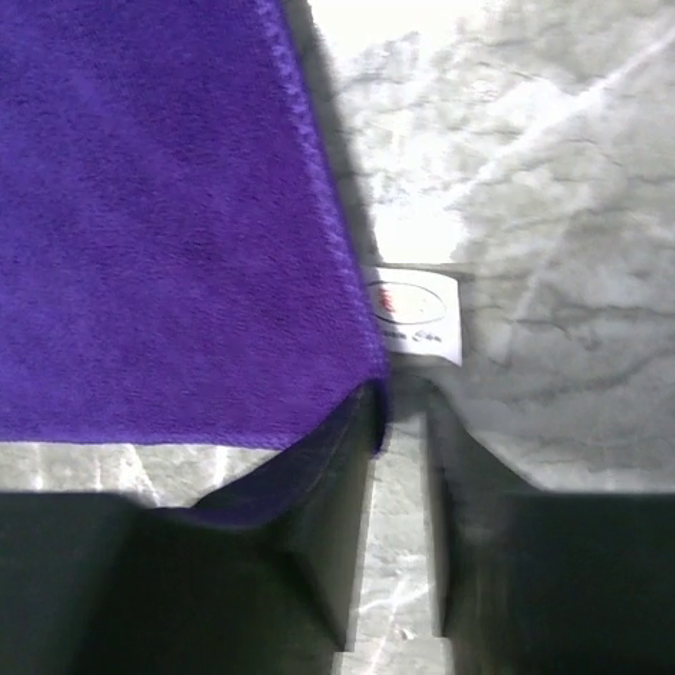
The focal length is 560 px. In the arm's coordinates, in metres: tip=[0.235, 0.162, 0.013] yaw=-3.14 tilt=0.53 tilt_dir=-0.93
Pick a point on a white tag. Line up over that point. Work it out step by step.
White tag: at (414, 302)
Where the gripper would land: (403, 390)
Offset right in the image: about 0.003 m
Offset up in the image: about 0.026 m
Image right, in the arm's axes = (cos(yaw), sin(yaw)) = (cos(-3.14), sin(-3.14)) = (-1.000, -0.002)
Image up, in the arm's axes = (-sin(yaw), cos(yaw)) = (0.002, -1.000)
Move = offset right * image right + offset up * image up = 0.003 * (-1.000, -0.002) + 0.026 * (0.002, -1.000) = (-0.003, -0.026) m
Target = tip + move = (0.235, 0.162) + (-0.003, -0.026) = (0.232, 0.136) m
Distance to move = sqrt((-0.003)^2 + (-0.026)^2) = 0.026 m
Lined up to begin with (within 0.02 m)? 0.026 >= 0.02, so no
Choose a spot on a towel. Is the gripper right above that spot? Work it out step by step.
Towel: at (156, 288)
Where the gripper would land: (403, 390)
Offset right in the image: about -0.071 m
Offset up in the image: about 0.024 m
Image right, in the arm's axes = (cos(yaw), sin(yaw)) = (cos(-3.14), sin(-3.14)) = (-1.000, -0.002)
Image up, in the arm's axes = (-sin(yaw), cos(yaw)) = (0.002, -1.000)
Move = offset right * image right + offset up * image up = -0.071 * (-1.000, -0.002) + 0.024 * (0.002, -1.000) = (0.071, -0.024) m
Target = tip + move = (0.235, 0.162) + (0.071, -0.024) = (0.306, 0.138) m
Distance to move = sqrt(0.071^2 + (-0.024)^2) = 0.075 m
Lined up (within 0.02 m)? 0.075 >= 0.02, so no
